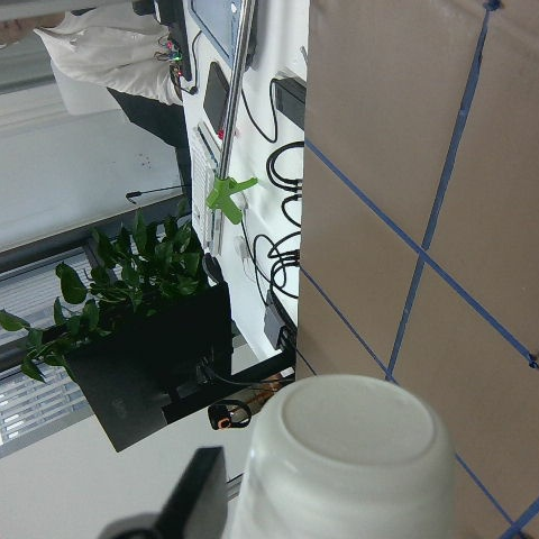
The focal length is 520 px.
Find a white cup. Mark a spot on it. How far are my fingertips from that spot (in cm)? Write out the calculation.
Where the fingertips would meet: pixel (380, 457), depth ~ 16.0 cm
White cup: pixel (352, 459), depth ~ 13.6 cm
Ahead = object depth - fingertip depth = 13.6 - 16.0 = -2.4 cm
Right of the fingertips ~ -0.9 cm
Down from the fingertips ~ -0.8 cm
Straight-line distance = sqrt(ahead**2 + right**2 + down**2) = sqrt((-2.4)**2 + (-0.9)**2 + (-0.8)**2) = 2.7 cm
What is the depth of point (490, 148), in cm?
42.6
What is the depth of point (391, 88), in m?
0.499
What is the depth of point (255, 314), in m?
1.456
